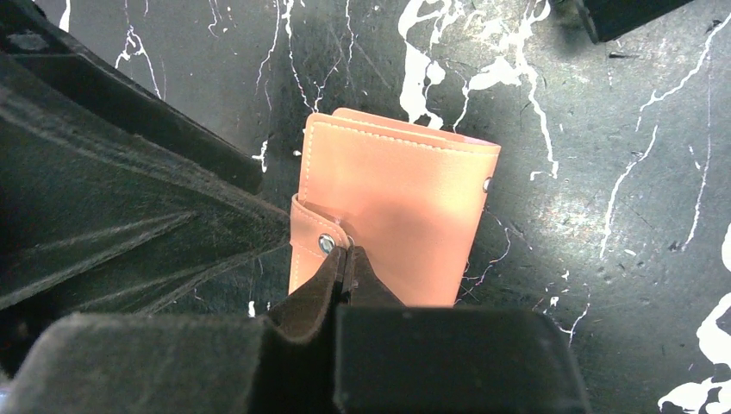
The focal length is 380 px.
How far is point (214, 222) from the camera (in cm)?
10.8
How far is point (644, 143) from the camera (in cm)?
13.8
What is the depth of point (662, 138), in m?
0.136
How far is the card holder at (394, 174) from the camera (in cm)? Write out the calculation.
Physical span ≈ 8.0 cm
Edges: (293, 196), (476, 229)
Span in the image = √((476 - 293)² + (229 - 196)²) = 186 px
Depth = focal length × physical span / span in the image = 380 × 8.0 / 186 = 16.3 cm
